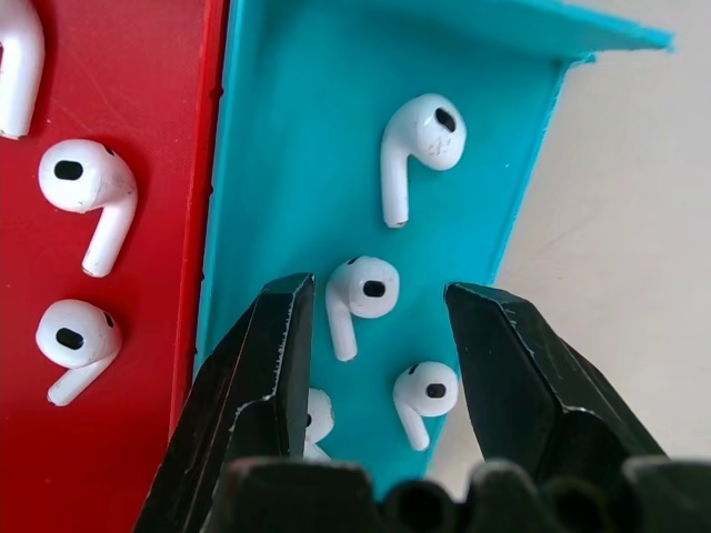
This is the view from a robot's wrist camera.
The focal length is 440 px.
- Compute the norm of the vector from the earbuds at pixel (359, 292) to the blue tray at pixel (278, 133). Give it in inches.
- Estimated: 1.6 inches.
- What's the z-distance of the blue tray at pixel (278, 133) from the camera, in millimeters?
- Close to 97 millimeters.
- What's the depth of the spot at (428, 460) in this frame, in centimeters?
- 13.8 centimeters from the camera.
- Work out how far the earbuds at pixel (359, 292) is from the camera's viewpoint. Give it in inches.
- Looks like 4.2 inches.
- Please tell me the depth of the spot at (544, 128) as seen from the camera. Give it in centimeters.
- Estimated at 10.5 centimeters.
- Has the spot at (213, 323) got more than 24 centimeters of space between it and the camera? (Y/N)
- N
